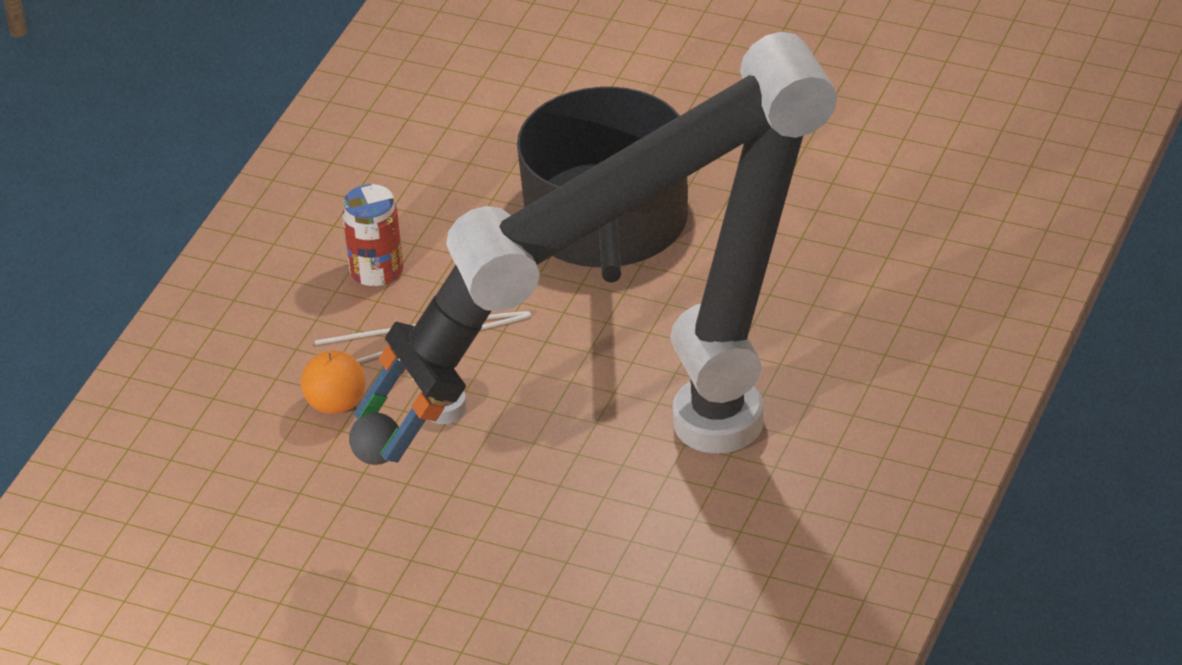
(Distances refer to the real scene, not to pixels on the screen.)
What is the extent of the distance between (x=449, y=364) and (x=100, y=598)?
462mm

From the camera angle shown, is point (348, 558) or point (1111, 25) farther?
point (1111, 25)

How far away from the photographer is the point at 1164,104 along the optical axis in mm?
4726

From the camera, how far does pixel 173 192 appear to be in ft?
19.586

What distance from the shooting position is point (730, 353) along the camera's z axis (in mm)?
4221

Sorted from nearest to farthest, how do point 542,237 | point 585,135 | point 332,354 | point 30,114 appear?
point 542,237
point 332,354
point 585,135
point 30,114

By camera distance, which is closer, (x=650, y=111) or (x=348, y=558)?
(x=348, y=558)

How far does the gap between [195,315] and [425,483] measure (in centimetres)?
40.7

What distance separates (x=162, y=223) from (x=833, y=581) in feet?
6.665

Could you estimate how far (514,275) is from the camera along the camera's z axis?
13.329 feet

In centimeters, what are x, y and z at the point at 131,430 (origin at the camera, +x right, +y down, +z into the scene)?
(-51.9, 11.1, 438.7)

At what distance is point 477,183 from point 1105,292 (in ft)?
4.423

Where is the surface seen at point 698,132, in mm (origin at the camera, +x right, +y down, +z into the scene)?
(112, -208, 4041)

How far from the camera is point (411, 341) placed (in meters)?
4.120

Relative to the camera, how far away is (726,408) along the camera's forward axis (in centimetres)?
429.1

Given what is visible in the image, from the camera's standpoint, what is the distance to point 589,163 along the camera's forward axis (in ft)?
15.395

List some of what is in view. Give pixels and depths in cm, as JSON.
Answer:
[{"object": "jar", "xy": [372, 235], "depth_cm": 449.1}]

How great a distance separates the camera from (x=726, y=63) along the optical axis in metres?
4.832
